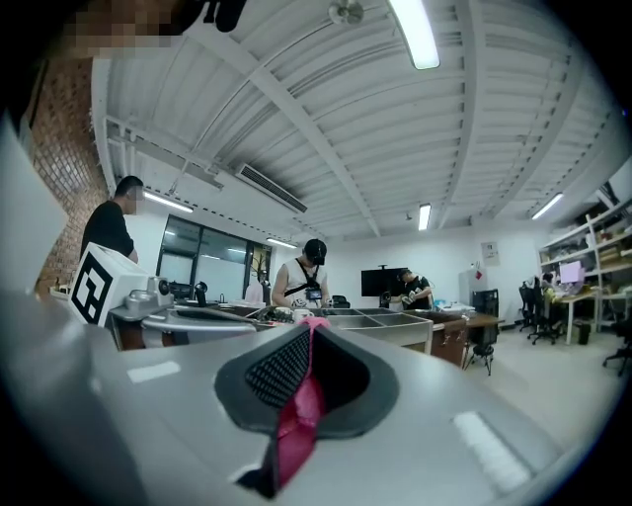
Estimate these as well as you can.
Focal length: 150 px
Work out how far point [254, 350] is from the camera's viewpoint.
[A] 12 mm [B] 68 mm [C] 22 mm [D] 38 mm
[B]
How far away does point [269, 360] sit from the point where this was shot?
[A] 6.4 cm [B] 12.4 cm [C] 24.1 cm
[A]
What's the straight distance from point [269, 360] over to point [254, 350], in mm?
11 mm
